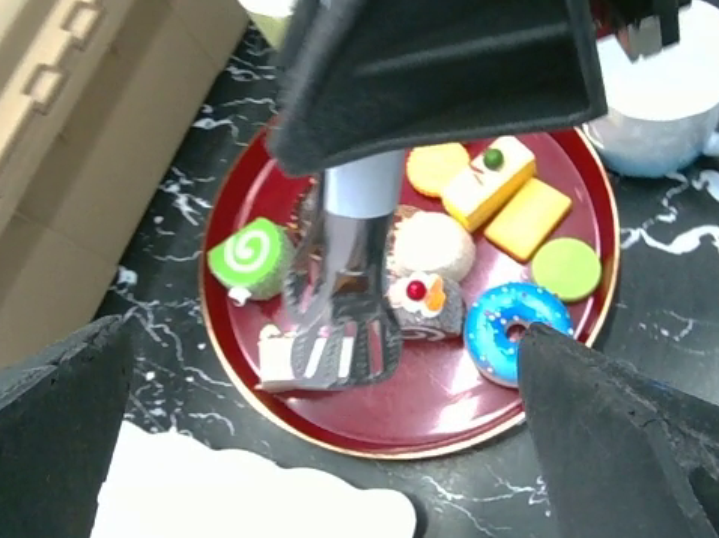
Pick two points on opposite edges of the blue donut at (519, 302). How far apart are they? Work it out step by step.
Actual span ≈ 6.5 cm
Edges: (474, 363), (549, 293)
Span in the image = √((549 - 474)² + (363 - 293)²) = 103 px
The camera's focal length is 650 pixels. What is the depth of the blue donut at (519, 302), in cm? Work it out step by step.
Depth = focal length × actual span / span in the image = 650 × 6.5 / 103 = 41.0 cm
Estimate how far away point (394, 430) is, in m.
0.439
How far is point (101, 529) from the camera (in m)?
0.474
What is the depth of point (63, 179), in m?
0.463
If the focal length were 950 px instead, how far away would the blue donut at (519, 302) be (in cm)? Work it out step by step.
Depth = focal length × actual span / span in the image = 950 × 6.5 / 103 = 60.0 cm
